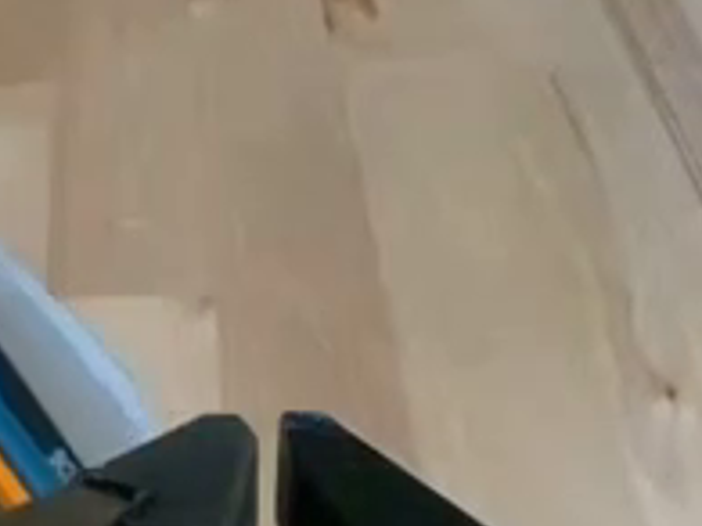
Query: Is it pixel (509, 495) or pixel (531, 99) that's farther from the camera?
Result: pixel (531, 99)
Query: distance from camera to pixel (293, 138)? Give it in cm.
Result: 37.3
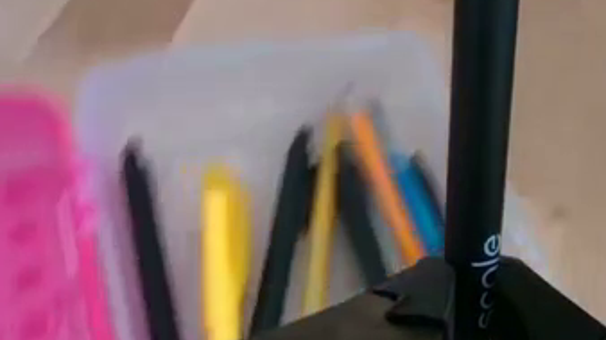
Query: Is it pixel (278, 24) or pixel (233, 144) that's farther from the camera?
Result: pixel (278, 24)
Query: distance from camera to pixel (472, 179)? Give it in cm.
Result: 9.1
